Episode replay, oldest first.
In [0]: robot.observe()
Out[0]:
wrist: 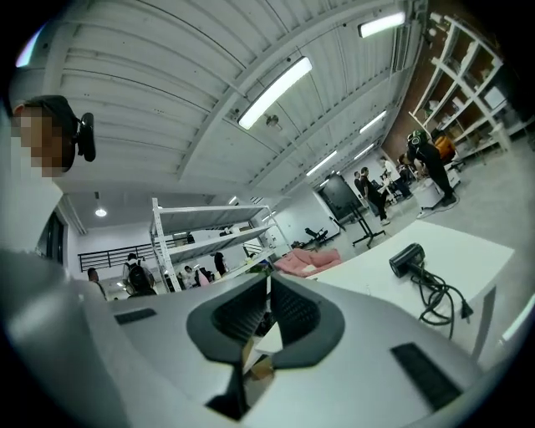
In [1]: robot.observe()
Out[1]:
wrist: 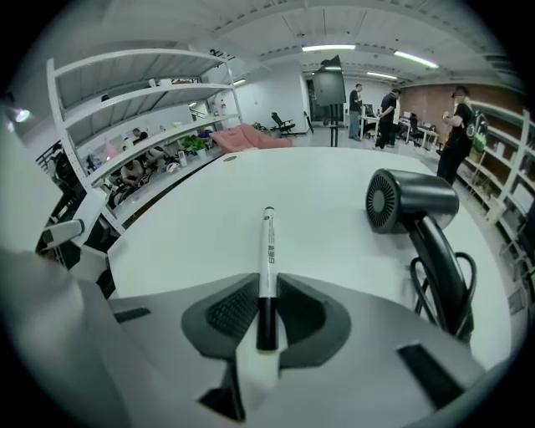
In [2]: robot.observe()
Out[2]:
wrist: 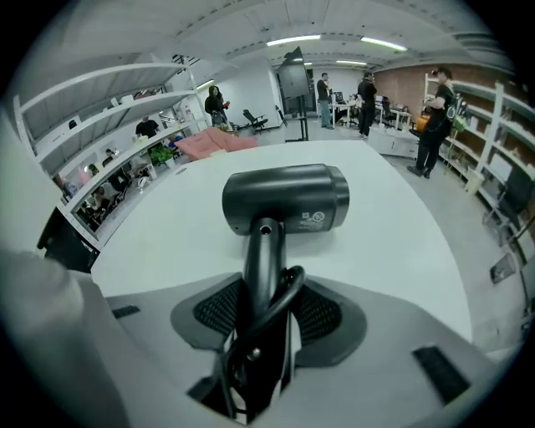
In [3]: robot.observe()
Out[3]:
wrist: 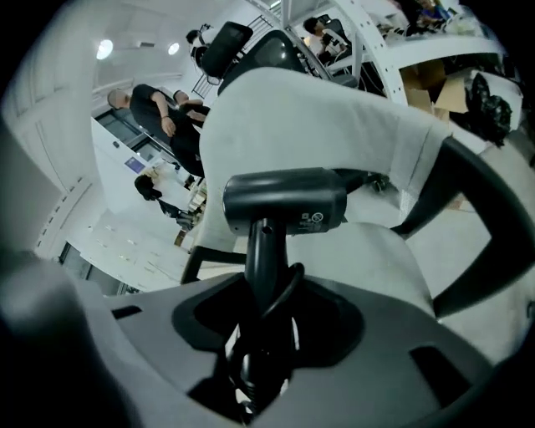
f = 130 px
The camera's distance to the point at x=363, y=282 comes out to 0.17 m.
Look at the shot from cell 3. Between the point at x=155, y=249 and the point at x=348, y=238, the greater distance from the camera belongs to the point at x=155, y=249.
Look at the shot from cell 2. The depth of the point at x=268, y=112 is 4.01 m.
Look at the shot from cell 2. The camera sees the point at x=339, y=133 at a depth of 2.79 m.
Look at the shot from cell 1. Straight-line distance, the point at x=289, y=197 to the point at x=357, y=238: 0.12 m.
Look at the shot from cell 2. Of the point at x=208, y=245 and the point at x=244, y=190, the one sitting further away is the point at x=208, y=245.
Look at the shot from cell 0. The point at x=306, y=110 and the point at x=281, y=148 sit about 1.02 m from each other.
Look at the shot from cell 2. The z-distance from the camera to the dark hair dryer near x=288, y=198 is 0.11 m.
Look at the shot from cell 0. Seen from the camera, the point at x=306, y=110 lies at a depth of 2.02 m.
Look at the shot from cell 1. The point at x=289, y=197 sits 0.22 m from the camera.
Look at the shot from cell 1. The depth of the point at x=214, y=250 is 0.15 m.
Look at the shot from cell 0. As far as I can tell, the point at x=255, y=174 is 3.22 m from the camera.
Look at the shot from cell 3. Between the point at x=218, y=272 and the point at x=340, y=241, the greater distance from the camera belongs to the point at x=218, y=272.
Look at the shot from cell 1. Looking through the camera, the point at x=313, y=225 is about 0.16 m away.
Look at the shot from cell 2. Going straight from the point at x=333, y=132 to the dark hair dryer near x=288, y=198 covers 3.92 m.
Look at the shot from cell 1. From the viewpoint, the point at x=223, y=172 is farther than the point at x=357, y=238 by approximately 0.24 m.
